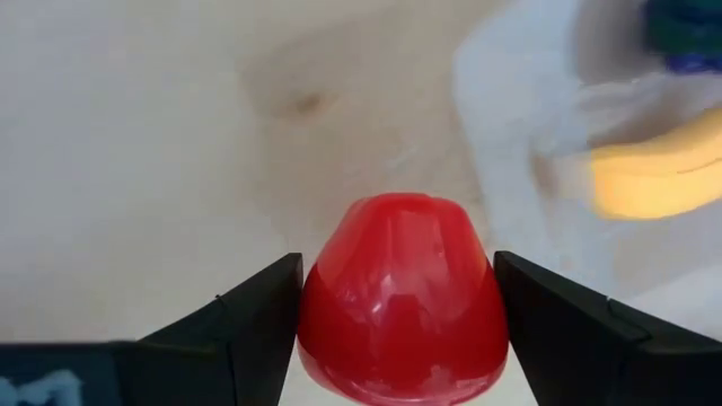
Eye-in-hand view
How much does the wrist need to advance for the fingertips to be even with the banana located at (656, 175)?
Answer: About 4.6 centimetres.
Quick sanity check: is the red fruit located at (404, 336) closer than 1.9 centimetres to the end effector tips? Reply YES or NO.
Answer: NO.
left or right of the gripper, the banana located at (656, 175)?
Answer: Right.
